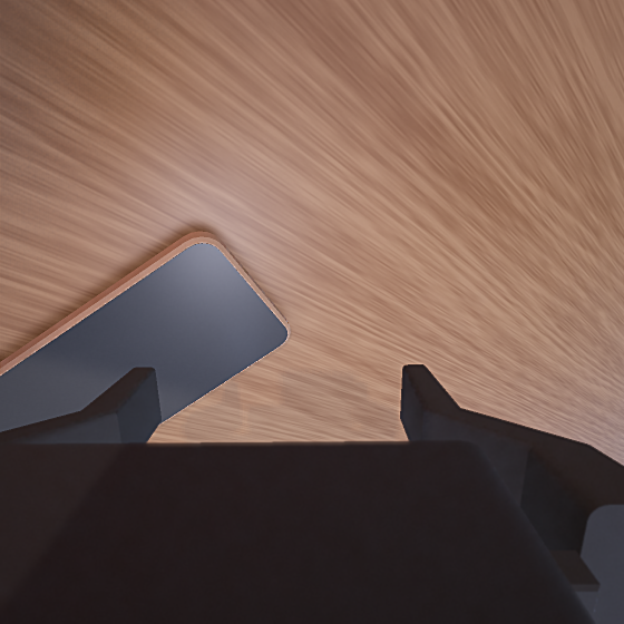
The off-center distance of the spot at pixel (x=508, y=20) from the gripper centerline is 84 mm to the right.
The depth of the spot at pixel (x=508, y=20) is 161 mm.
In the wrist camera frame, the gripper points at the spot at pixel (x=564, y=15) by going up.
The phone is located 96 mm from the end effector's fingertips.
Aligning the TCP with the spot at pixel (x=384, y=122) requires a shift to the right.
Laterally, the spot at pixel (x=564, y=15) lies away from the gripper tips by 109 mm to the right.
